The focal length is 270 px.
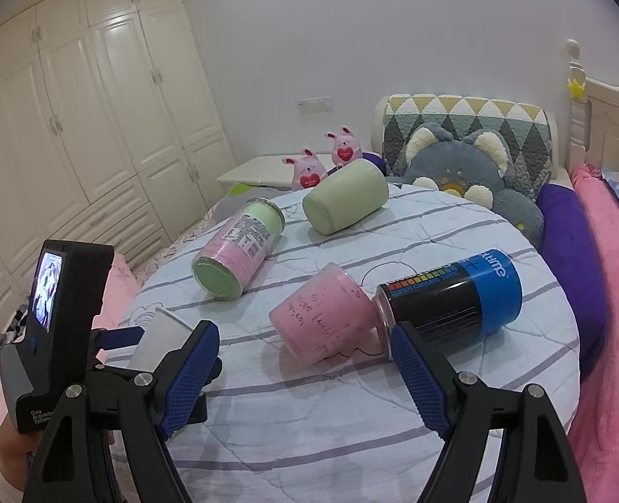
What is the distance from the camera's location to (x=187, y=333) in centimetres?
18.9

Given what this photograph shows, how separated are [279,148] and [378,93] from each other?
83.6cm

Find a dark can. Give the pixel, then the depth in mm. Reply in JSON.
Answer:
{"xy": [452, 301], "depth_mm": 159}

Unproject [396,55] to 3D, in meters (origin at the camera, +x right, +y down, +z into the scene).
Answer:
(0.383, -0.851, 0.888)

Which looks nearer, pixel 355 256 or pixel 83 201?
pixel 355 256

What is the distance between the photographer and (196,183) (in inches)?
74.45

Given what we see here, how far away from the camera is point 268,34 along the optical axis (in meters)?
1.160

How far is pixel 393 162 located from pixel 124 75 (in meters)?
1.822

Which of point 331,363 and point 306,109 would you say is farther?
point 306,109

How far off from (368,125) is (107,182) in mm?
1645

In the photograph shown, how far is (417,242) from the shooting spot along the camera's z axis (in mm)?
303

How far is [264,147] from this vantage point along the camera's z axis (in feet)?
5.906

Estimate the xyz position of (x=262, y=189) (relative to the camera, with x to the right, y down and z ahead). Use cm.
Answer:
(-23.8, -31.8, 132.7)

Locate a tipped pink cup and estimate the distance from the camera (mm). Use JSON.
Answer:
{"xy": [322, 319], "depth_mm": 187}

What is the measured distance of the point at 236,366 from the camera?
0.731ft

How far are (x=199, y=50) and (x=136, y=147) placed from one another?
3.038 ft

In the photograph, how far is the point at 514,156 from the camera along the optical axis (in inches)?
25.38

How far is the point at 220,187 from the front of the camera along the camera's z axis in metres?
2.062

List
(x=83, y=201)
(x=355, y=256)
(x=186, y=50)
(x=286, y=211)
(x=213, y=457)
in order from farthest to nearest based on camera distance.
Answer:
(x=186, y=50), (x=83, y=201), (x=286, y=211), (x=355, y=256), (x=213, y=457)
